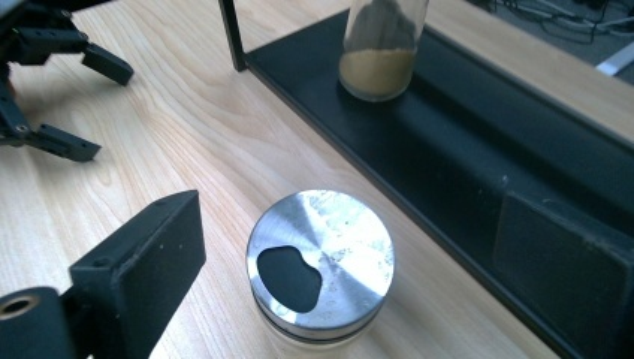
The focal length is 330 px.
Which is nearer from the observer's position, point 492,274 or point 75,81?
point 492,274

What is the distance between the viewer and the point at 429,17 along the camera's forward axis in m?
0.439

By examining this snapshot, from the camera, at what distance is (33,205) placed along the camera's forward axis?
9.98 inches

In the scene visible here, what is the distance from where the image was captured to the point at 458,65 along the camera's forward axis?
360 millimetres

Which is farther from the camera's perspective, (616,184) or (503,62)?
(503,62)

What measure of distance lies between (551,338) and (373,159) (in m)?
0.169

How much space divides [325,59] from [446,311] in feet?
0.898

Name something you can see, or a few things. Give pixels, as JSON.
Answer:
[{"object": "shiny metal lid", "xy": [320, 259]}]

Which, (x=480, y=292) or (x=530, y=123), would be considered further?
(x=530, y=123)

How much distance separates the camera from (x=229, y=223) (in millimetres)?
250

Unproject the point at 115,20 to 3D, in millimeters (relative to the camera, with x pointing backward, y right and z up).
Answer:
(-413, -257, 204)

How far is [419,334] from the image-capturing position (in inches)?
8.12

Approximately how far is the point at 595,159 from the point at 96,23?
0.568 meters

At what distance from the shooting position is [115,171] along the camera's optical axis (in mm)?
276

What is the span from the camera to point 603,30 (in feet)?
5.670

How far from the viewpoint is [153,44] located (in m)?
0.384

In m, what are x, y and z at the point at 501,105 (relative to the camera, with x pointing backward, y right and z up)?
(-0.323, 0.185, 0.074)
